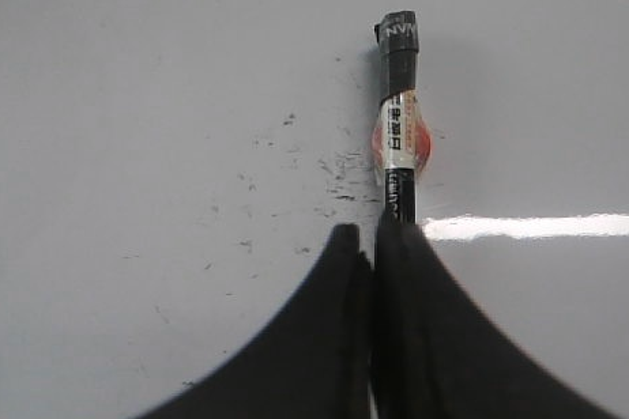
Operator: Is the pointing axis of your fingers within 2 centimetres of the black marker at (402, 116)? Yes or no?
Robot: No.
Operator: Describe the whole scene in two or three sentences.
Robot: A black marker with a white printed label lies on or against a pale grey, glossy surface, with something round and reddish partly hidden behind it. Two dark gripper fingers reach up from the bottom of the view towards the marker. Small dark smudges are scattered over the surface to the left of the marker.
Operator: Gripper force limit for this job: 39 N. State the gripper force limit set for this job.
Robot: 39 N
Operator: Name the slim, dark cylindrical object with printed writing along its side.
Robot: It is a black marker pen.
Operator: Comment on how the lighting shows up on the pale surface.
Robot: A bright white streak of glare reflects off the surface on the right side.
